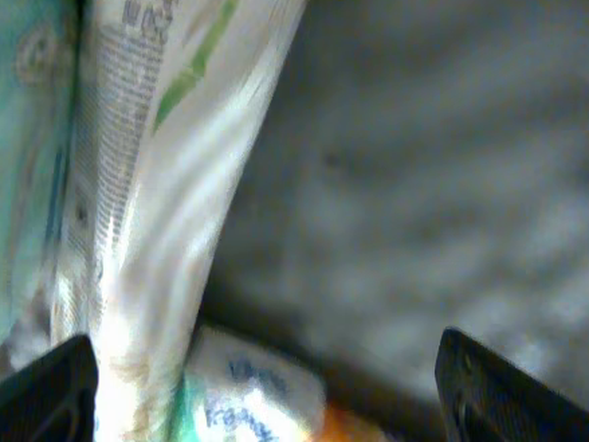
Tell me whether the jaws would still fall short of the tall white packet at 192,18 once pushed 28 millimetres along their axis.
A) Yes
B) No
A) Yes

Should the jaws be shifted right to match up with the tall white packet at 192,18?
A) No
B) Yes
A) No

